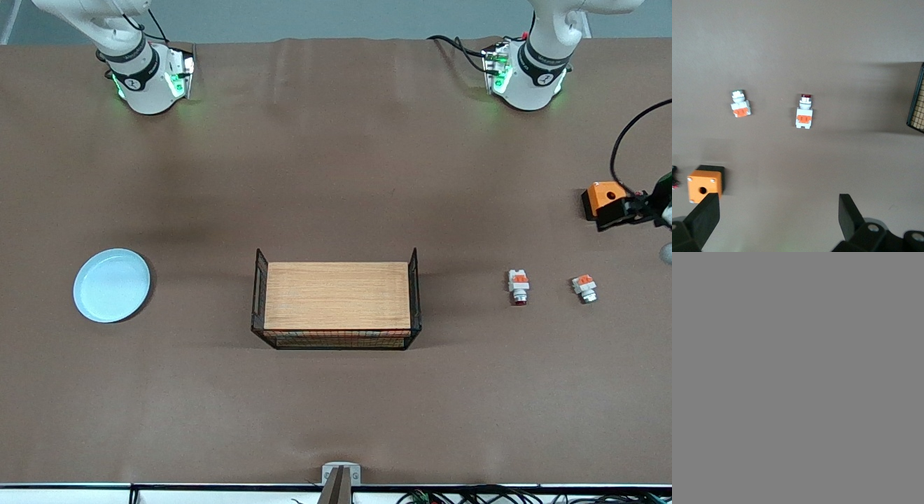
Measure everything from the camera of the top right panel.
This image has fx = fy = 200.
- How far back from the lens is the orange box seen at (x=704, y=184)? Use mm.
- It's 496 mm away.
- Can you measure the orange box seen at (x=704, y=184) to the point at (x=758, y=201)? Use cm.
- Best guess: 16.5 cm.
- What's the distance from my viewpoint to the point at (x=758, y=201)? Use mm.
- I'd say 584 mm.
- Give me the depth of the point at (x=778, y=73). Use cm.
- 48.9 cm or so.
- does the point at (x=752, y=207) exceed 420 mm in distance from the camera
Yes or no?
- yes
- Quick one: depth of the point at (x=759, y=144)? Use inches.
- Depth: 21.1 in.
